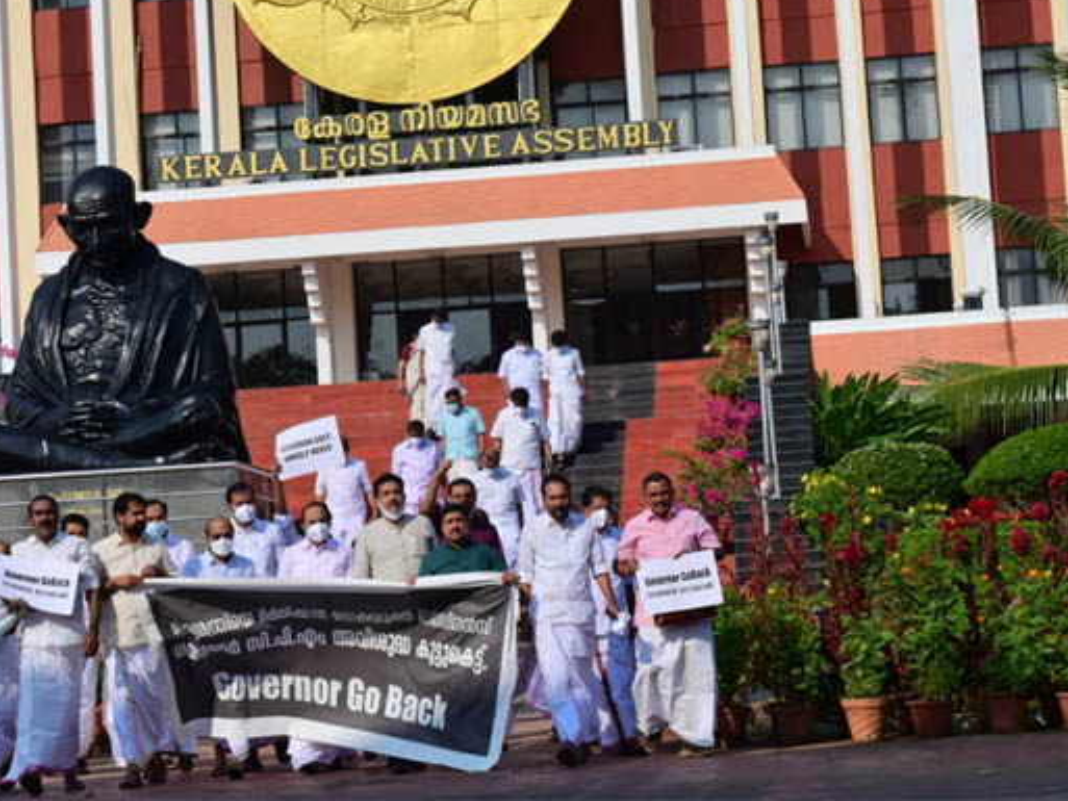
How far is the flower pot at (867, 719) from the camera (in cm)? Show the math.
Endpoints: (840, 704), (887, 704)
Physical size ~ 26.7 cm
Size in the image = 887 - 840 = 47 px
Focal length ~ 2310 px
Distance from the camera = focal length * physical size / size in the image = 2310 * 26.7 / 47 = 1312.3 cm
